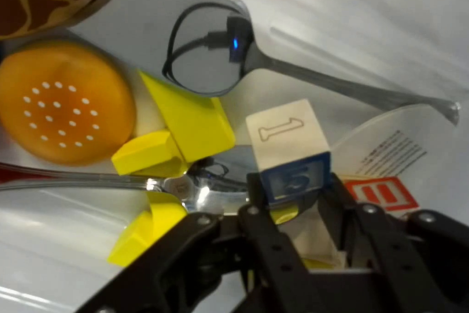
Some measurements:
- If you kept only the pixel columns with index above width / 2, would the orange disc still be visible?
- no
- Which side of centre would the orange disc appear on in a copy of this photo wrongly mirrored left-to-right once, left or right?
- right
